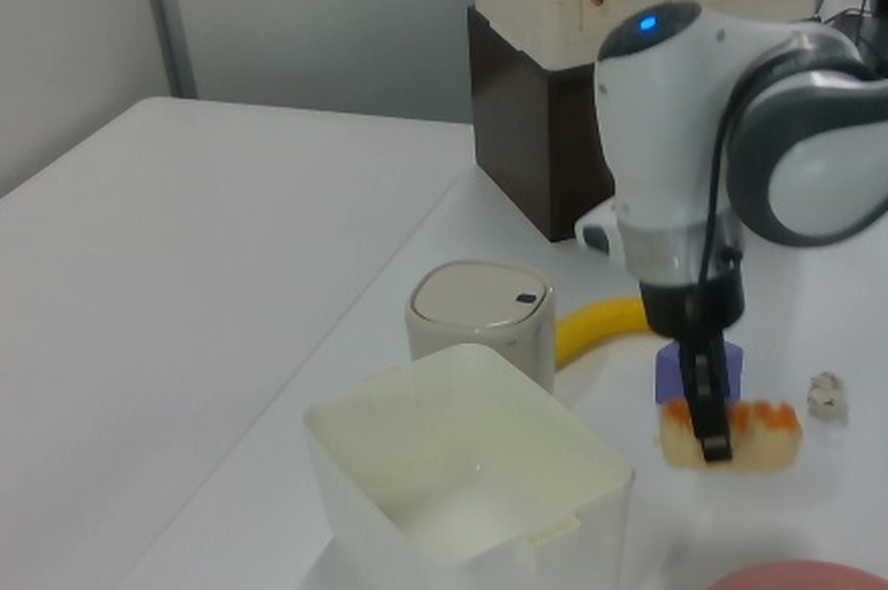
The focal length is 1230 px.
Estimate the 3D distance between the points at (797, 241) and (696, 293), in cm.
13.4
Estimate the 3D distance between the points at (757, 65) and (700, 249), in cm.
12.9
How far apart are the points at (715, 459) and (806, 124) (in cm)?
33.0
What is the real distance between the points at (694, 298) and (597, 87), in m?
0.171
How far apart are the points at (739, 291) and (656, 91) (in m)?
0.183
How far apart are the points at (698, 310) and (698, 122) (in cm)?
14.7
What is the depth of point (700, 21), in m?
0.783
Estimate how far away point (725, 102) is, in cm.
81.2
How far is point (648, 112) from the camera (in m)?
0.795
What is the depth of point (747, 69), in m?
0.800
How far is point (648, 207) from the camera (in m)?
0.843
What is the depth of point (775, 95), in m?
0.744
